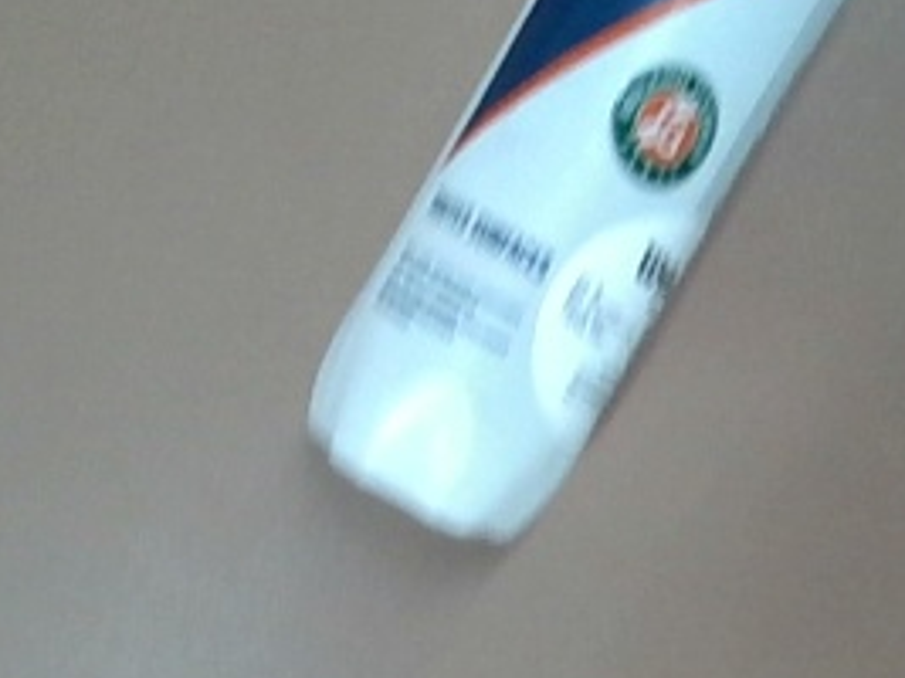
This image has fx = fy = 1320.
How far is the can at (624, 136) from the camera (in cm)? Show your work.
True size ≈ 6.8 cm
Edges: (497, 64), (727, 195)
Apparent size = sqrt((727 - 497)^2 + (195 - 64)^2) = 265 px
Distance = focal length * true size / apparent size = 1320 * 6.8 / 265 = 33.9 cm
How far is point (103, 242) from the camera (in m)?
0.401
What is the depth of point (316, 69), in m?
0.395
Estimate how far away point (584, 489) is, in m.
0.411
